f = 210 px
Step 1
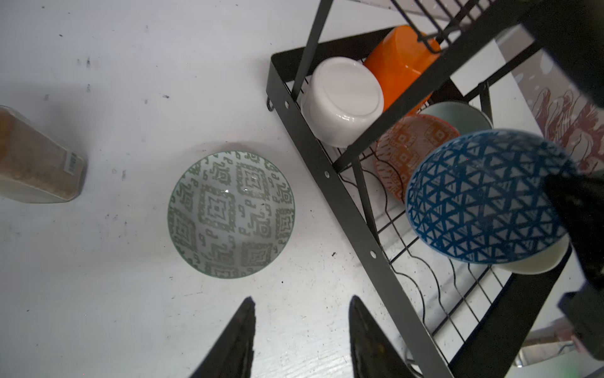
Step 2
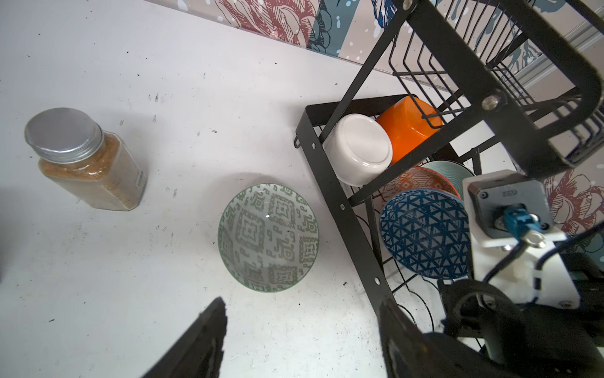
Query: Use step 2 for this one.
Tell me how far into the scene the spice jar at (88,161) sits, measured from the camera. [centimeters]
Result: 18.1
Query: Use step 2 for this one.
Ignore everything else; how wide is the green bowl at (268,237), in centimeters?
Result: 11.9
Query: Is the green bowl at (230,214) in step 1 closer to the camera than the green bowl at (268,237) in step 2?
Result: Yes.
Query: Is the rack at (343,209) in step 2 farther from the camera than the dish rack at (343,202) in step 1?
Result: Yes.
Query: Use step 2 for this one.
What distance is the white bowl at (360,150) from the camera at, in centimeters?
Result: 31.8
